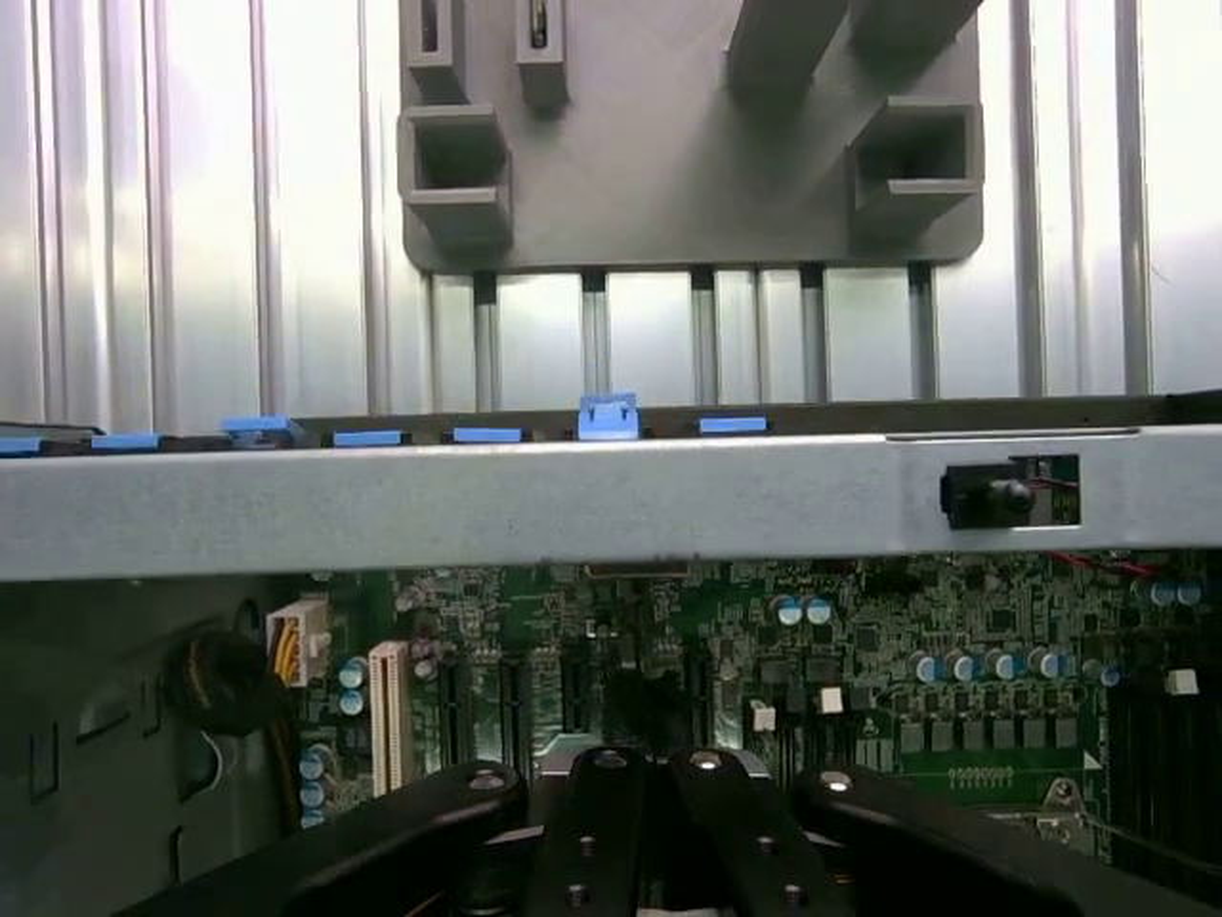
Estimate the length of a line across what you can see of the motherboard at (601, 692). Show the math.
Actual size ≈ 27.4 cm
Edge pixels: (298, 695), (1112, 687)
Apparent size = √((1112 - 298)² + (695 - 687)²) = 814 px
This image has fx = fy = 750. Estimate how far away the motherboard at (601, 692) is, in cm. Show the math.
Distance = focal length · actual size / apparent size = 750 · 27.4 / 814 = 25.2 cm
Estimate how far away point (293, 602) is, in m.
0.254
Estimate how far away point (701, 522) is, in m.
0.103
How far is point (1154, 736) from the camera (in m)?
0.248
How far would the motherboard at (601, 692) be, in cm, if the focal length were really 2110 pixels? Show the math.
Distance = focal length · actual size / apparent size = 2110 · 27.4 / 814 = 71.0 cm
